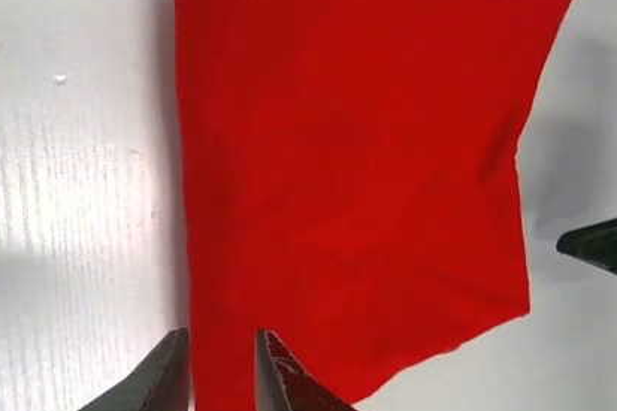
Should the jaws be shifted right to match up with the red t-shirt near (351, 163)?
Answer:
Yes.
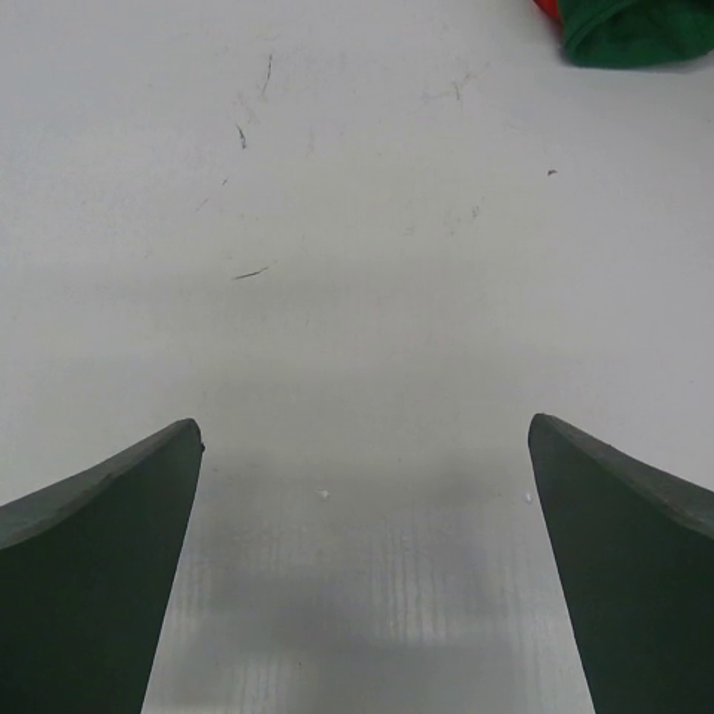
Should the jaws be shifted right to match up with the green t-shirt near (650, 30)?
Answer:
Yes.
